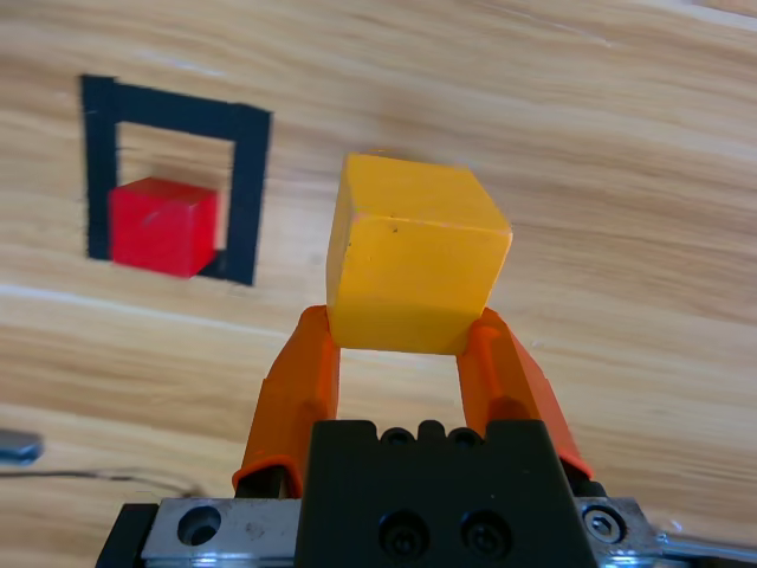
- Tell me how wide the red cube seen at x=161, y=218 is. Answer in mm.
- 52mm
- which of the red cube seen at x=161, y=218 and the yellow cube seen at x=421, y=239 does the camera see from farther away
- the red cube
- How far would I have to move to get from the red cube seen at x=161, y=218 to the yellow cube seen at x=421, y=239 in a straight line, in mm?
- 171mm
